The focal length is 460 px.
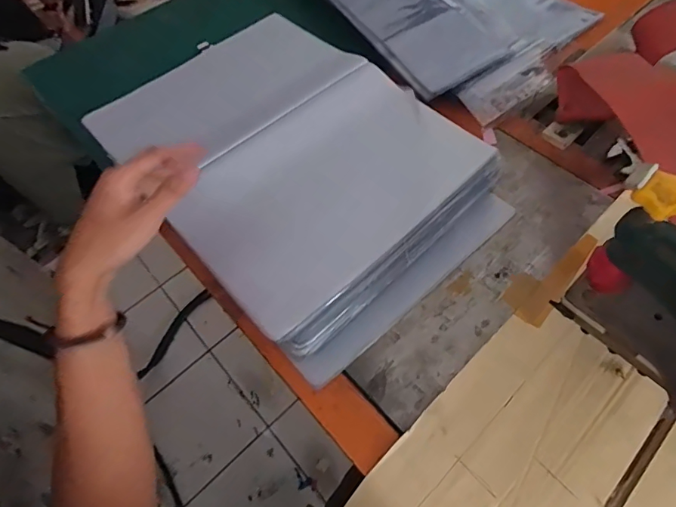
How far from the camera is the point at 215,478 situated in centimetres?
124.6

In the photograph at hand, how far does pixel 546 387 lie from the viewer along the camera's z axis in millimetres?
454

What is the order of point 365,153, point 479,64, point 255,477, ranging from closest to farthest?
1. point 365,153
2. point 479,64
3. point 255,477

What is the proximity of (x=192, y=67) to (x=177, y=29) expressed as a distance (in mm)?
243

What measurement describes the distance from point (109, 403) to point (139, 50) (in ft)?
2.281

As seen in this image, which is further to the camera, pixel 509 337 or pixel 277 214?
pixel 277 214

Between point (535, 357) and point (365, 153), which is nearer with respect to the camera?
point (535, 357)

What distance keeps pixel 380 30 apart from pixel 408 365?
506mm

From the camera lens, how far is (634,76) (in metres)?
0.443

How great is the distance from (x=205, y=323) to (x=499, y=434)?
44.34 inches

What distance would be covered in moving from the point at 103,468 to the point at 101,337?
10.7 cm

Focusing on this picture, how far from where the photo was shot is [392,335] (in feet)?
1.683

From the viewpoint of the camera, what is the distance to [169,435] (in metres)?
1.321

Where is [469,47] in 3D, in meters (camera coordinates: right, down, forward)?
(0.196, -0.307, 0.642)

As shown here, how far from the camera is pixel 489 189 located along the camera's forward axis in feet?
1.917

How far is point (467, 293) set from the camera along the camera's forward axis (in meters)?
0.523

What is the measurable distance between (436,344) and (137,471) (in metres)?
0.297

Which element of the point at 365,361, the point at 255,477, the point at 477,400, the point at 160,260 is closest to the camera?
the point at 477,400

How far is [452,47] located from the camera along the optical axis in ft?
2.127

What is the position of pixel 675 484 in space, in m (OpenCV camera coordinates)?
(0.306, 0.210, 0.388)

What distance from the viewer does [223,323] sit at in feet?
4.687

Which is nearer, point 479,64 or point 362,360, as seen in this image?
point 362,360

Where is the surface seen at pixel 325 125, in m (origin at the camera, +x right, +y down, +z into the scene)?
(-0.013, -0.158, 0.565)
